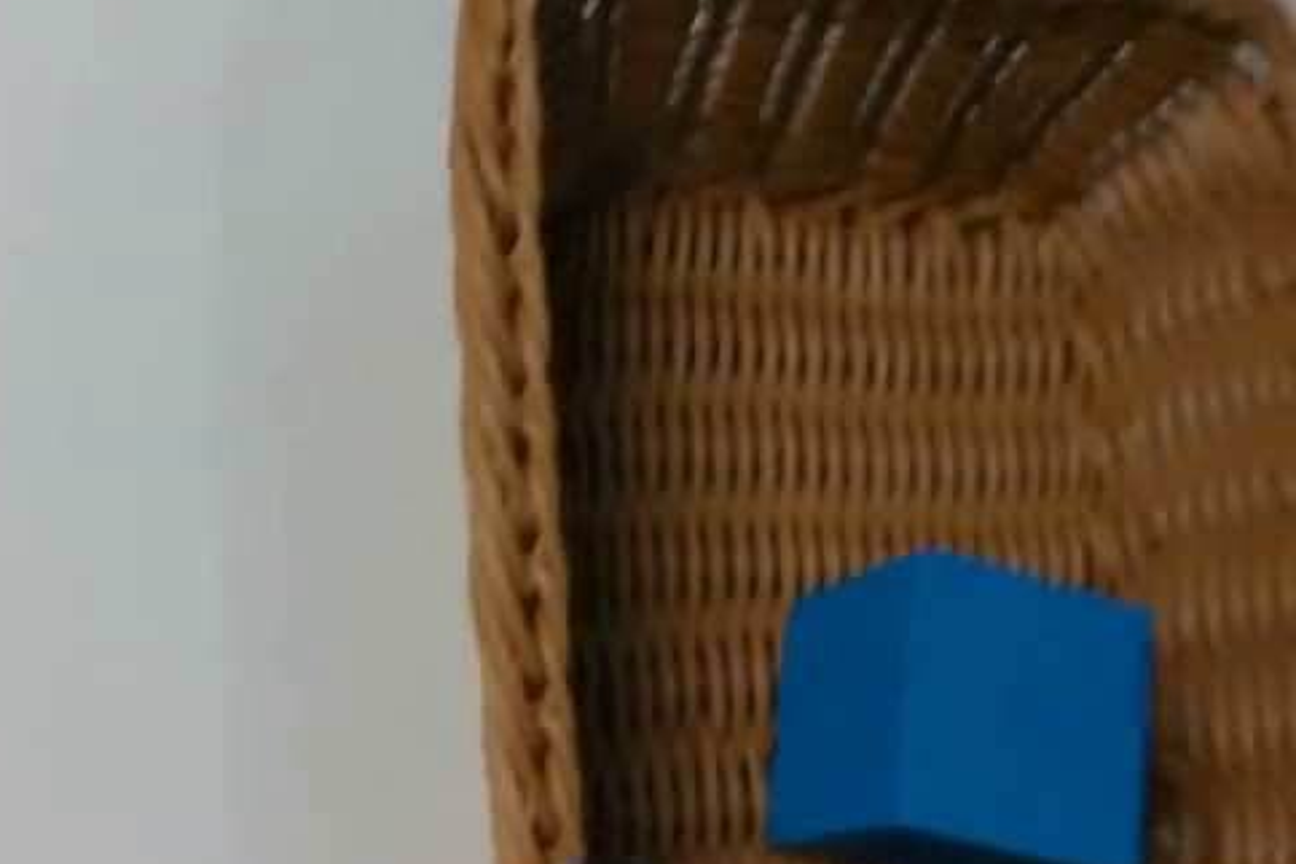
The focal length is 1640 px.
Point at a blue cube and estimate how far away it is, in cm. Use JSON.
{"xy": [961, 715], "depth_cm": 30.4}
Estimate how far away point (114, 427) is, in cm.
33.8
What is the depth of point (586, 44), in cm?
33.7
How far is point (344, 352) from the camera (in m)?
0.356
